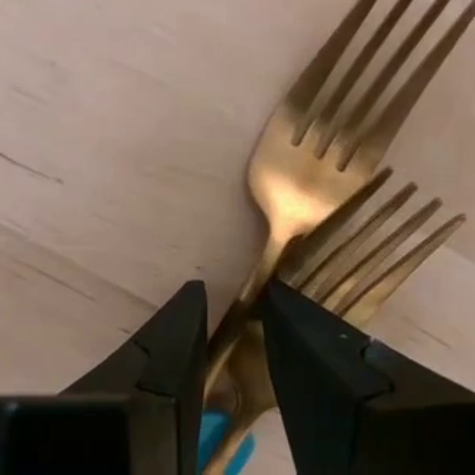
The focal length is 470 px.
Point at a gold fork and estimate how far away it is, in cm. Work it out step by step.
Location: (323, 142)
Endpoints: (261, 138), (348, 196)
Span in pixels = √((348 − 261)² + (196 − 138)²) = 105 px
True span ≈ 2.4 cm
Depth = focal length × true span / span in pixels = 470 × 2.4 / 105 = 10.7 cm
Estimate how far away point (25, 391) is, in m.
0.111
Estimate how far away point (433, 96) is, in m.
0.107
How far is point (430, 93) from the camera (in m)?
0.107
